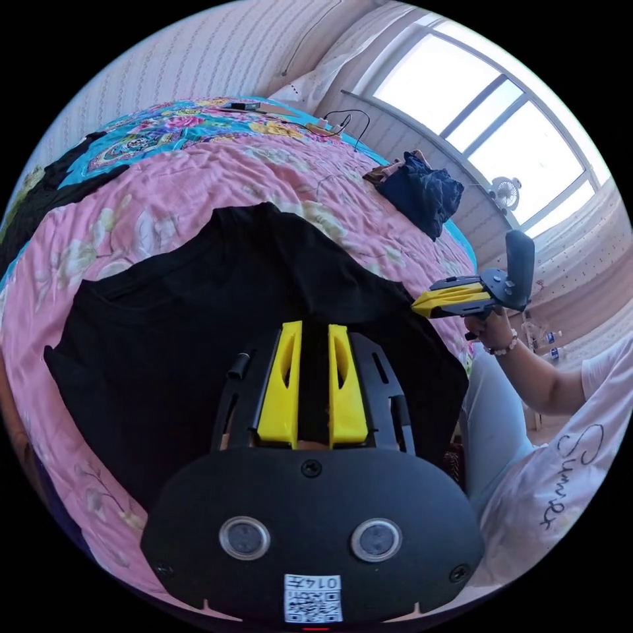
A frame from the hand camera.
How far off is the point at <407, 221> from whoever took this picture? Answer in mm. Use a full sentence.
Along the camera's viewing axis, the point at <407, 221> is 438 millimetres out.

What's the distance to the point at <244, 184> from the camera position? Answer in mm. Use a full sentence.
Looking through the camera, the point at <244, 184> is about 234 millimetres away.

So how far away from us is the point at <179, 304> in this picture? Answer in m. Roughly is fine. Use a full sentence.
In camera coordinates, the point at <179, 304> has a depth of 0.14 metres.

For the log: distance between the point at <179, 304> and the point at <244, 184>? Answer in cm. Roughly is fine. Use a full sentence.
The point at <179, 304> and the point at <244, 184> are 23 centimetres apart.

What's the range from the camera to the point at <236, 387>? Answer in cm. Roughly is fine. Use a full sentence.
From the viewpoint of this photo, the point at <236, 387> is 8 centimetres away.

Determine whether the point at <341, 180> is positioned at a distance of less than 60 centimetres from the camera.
yes

